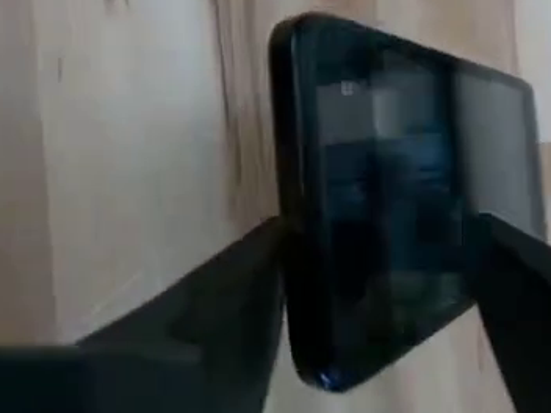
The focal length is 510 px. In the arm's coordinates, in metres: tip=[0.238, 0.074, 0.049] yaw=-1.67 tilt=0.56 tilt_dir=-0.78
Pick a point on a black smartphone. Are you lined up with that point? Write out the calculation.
Black smartphone: at (406, 122)
Where the gripper would land: (391, 239)
Gap right in the image ≈ 0.003 m
Gap up in the image ≈ 0.025 m
Image right, in the arm's axes = (cos(yaw), sin(yaw)) = (cos(-1.67), sin(-1.67)) = (-0.099, -0.995)
Image up, in the arm's axes = (-sin(yaw), cos(yaw)) = (0.995, -0.099)
Move = gap right × image right + gap up × image up = 0.003 × (-0.099, -0.995) + 0.025 × (0.995, -0.099) = (0.025, -0.005) m
Target = tip + move = (0.238, 0.074) + (0.025, -0.005) = (0.263, 0.069) m
Distance to move = √(0.025² + (-0.005)²) = 0.025 m
Lined up (within 0.02 m)? 0.025 ≥ 0.02, so no
